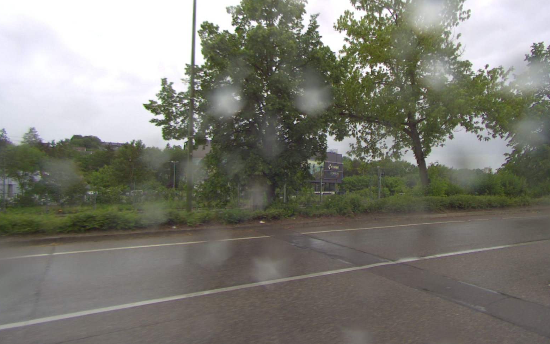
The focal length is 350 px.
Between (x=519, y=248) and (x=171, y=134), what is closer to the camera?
(x=519, y=248)

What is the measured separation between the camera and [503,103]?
12.4 meters

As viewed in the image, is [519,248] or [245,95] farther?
[245,95]

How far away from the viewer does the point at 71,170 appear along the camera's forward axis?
5058cm

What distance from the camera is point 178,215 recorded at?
938cm

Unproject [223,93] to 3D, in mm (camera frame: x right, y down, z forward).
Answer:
(-1574, -2303, 10726)

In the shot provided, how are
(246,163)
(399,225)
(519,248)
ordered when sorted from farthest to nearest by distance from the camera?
(246,163)
(399,225)
(519,248)

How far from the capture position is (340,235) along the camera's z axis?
37.6 ft

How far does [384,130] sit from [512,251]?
11117 mm

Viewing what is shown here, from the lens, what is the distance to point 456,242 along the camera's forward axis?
7.44m

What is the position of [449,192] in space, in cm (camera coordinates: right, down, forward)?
(767, 85, 1489)

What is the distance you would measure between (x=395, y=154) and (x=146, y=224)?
44.3 ft

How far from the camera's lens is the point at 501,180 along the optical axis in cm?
1679

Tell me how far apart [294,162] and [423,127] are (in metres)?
6.30

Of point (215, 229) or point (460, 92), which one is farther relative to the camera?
point (460, 92)

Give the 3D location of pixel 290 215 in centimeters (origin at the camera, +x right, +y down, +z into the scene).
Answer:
(49, 132, 1099)

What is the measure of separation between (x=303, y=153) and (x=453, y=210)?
6236mm

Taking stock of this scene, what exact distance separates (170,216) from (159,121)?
4210mm

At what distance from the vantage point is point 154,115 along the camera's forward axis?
39.1 feet

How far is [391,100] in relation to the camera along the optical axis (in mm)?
14987

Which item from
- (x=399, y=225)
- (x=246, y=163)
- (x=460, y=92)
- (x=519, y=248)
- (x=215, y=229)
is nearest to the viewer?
(x=519, y=248)

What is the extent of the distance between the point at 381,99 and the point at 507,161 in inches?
480

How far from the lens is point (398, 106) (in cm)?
1342
